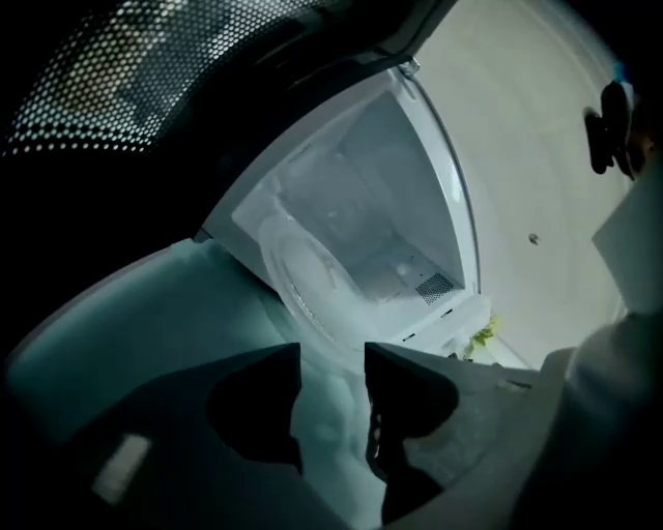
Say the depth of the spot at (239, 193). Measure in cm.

~11.2 cm

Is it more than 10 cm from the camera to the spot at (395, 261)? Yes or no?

yes

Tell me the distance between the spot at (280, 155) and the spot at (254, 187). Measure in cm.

~3.3 cm

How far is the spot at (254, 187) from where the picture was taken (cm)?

~11.3 cm

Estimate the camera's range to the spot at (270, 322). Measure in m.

~0.153 m

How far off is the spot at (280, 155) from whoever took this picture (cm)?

~10.3 cm

